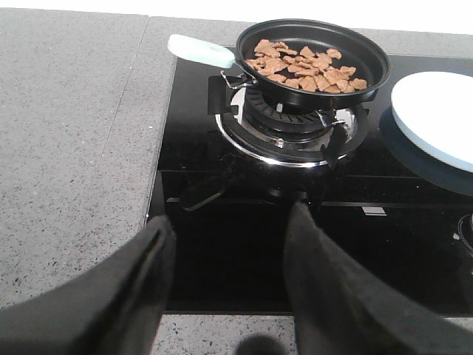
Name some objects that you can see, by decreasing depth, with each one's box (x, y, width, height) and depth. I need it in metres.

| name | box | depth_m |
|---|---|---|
| white plate | [391, 72, 82, 100] | 0.474 |
| brown food piece | [326, 48, 16, 11] | 0.441 |
| brown food piece | [300, 46, 15, 12] | 0.437 |
| brown food piece | [254, 39, 26, 19] | 0.432 |
| brown food piece | [316, 53, 17, 11] | 0.432 |
| brown food piece | [340, 66, 16, 10] | 0.414 |
| brown food piece | [265, 58, 23, 14] | 0.413 |
| brown food piece | [287, 64, 19, 8] | 0.408 |
| black frying pan | [169, 19, 220, 90] | 0.408 |
| brown food piece | [350, 78, 17, 11] | 0.396 |
| brown food piece | [267, 73, 20, 11] | 0.395 |
| brown food piece | [324, 67, 25, 18] | 0.391 |
| brown food piece | [295, 68, 24, 9] | 0.391 |
| brown food piece | [285, 78, 14, 11] | 0.386 |
| brown food piece | [299, 76, 18, 16] | 0.384 |
| brown food piece | [315, 75, 15, 16] | 0.381 |
| brown food piece | [324, 84, 17, 10] | 0.380 |
| brown food piece | [336, 79, 13, 13] | 0.377 |
| black gas stove | [149, 55, 324, 261] | 0.355 |

